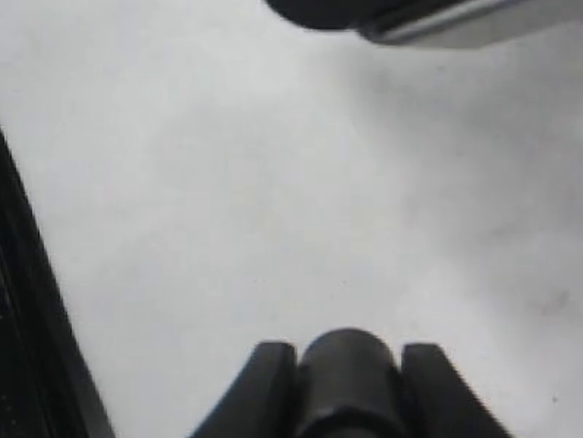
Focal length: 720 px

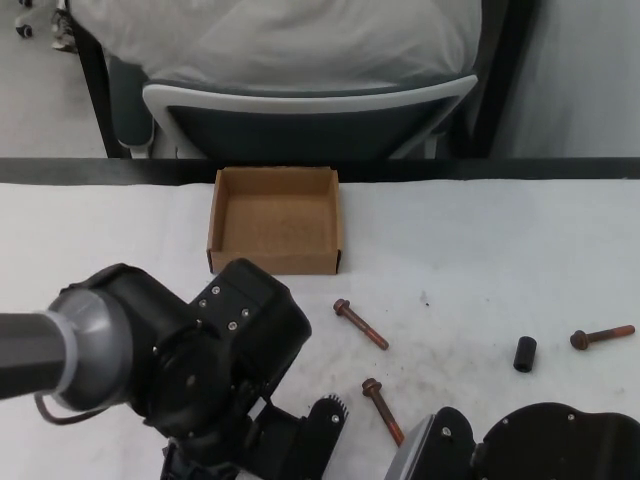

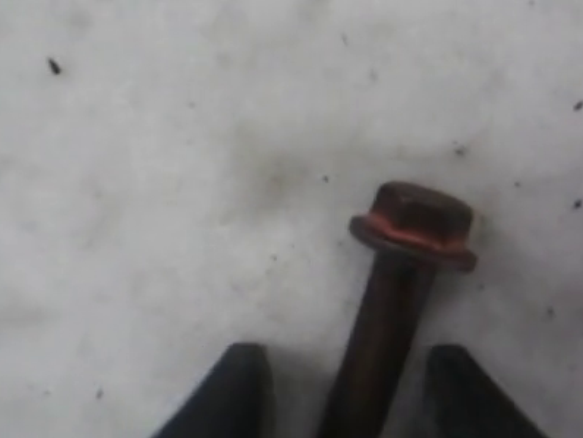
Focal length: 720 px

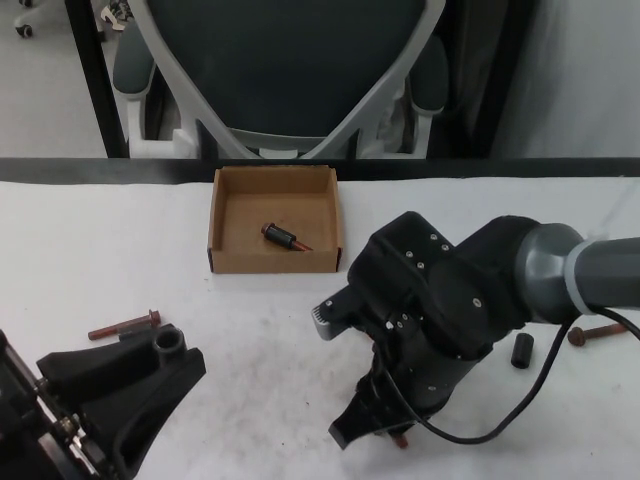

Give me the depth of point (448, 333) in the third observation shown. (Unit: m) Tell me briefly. 0.122 m from the camera.
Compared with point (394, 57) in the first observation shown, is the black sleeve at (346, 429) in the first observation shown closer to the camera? Yes
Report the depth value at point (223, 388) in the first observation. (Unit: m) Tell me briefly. Close to 0.205 m.
